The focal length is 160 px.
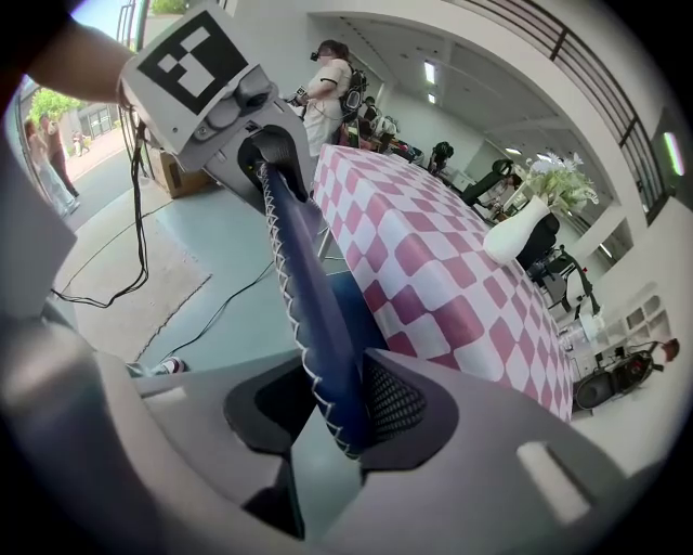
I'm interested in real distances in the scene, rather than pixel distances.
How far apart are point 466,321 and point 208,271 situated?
121.2cm

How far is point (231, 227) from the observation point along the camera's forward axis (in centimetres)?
109.4

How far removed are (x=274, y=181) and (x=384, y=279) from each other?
0.29 meters

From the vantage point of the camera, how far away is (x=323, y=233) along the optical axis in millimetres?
1322

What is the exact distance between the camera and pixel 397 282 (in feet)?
1.07

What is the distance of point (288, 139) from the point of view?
0.432 feet

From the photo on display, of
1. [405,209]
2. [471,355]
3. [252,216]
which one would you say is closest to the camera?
[471,355]

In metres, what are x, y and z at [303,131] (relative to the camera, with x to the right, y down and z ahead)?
(-0.044, -0.146, 0.137)

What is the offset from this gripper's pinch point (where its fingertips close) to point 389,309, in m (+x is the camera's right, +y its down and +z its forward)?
(0.108, 0.036, 0.261)

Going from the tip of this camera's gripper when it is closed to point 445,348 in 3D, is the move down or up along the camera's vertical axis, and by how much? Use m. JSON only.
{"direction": "down", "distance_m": 0.079}

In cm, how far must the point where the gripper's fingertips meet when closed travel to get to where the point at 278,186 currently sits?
15.0

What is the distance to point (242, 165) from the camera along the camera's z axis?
11.7cm

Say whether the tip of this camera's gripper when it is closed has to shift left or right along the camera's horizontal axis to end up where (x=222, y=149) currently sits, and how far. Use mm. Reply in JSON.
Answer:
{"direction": "left", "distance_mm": 93}

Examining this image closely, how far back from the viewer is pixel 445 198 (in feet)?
1.73

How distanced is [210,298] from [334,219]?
0.81 m

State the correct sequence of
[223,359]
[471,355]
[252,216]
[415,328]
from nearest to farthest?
[471,355], [415,328], [223,359], [252,216]

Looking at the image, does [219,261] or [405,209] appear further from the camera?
[219,261]

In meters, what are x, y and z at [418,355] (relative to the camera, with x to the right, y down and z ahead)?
(0.150, 0.173, 0.299)

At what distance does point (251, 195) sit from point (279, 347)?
78.5 cm

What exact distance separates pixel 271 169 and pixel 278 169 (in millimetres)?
14

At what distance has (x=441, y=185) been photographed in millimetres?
649

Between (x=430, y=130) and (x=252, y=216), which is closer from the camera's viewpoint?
(x=252, y=216)

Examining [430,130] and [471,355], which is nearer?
[471,355]

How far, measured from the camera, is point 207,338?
0.64 metres

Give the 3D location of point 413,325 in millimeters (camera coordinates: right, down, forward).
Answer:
(135, 109, 304)

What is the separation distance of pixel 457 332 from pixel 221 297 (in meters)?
1.04

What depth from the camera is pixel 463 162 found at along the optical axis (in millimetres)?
4379
